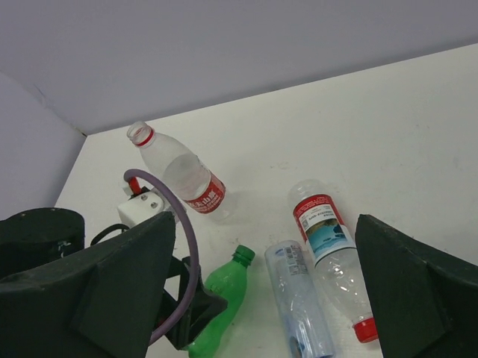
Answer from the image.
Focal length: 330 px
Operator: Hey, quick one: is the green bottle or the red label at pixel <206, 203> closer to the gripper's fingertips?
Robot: the green bottle
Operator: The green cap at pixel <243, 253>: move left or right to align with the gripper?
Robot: right
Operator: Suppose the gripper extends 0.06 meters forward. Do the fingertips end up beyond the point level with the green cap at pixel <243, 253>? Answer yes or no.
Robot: no
